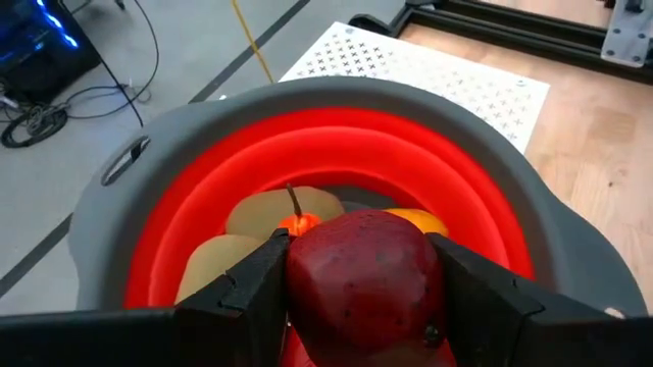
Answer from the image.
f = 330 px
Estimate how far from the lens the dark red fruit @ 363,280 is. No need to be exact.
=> 77 mm
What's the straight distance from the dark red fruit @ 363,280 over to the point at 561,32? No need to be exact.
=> 604 mm
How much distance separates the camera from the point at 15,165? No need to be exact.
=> 1618 mm
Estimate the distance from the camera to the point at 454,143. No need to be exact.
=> 174 mm
